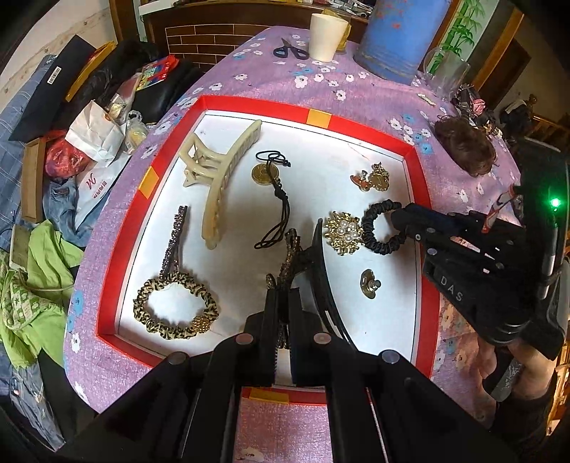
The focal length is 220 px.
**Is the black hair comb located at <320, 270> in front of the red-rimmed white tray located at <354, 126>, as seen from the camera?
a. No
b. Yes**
b. Yes

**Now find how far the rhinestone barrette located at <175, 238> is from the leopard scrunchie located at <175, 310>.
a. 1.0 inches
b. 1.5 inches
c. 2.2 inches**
c. 2.2 inches

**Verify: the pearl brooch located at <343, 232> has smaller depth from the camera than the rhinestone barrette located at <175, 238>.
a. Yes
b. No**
b. No

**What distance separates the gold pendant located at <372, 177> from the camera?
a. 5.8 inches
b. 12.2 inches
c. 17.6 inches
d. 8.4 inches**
d. 8.4 inches

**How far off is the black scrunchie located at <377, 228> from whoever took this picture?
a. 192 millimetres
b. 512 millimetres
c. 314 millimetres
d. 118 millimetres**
a. 192 millimetres

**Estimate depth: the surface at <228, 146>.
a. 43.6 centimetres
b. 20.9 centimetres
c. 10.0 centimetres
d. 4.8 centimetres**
b. 20.9 centimetres

